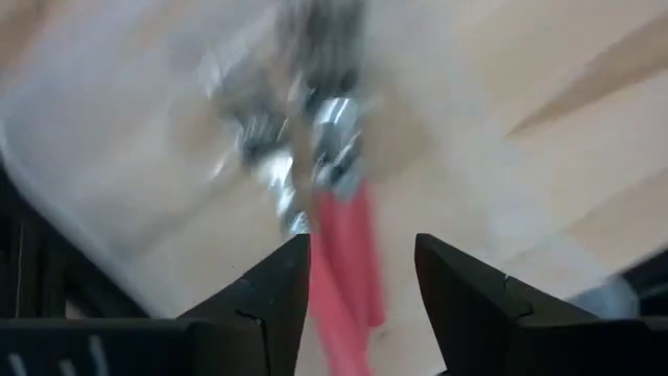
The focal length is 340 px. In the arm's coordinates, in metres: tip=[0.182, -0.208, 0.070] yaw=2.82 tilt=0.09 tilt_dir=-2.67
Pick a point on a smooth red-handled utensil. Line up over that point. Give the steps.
Smooth red-handled utensil: pixel (339, 235)
Spot straight below the gripper: (345, 183)
Gap right in the image ≈ -0.004 m
Gap up in the image ≈ -0.029 m
Image right, in the arm's axes = (cos(yaw), sin(yaw)) = (cos(2.82), sin(2.82)) = (-0.949, 0.316)
Image up, in the arm's axes = (-sin(yaw), cos(yaw)) = (-0.316, -0.949)
Move = gap right × image right + gap up × image up = -0.004 × (-0.949, 0.316) + (-0.029) × (-0.316, -0.949) = (0.013, 0.026) m
New position = tip + move = (0.182, -0.208) + (0.013, 0.026) = (0.195, -0.182) m
Distance to move = √(0.013² + 0.026²) = 0.029 m
Lined up already (within 0.02 m)? 0.029 ≥ 0.02, so no
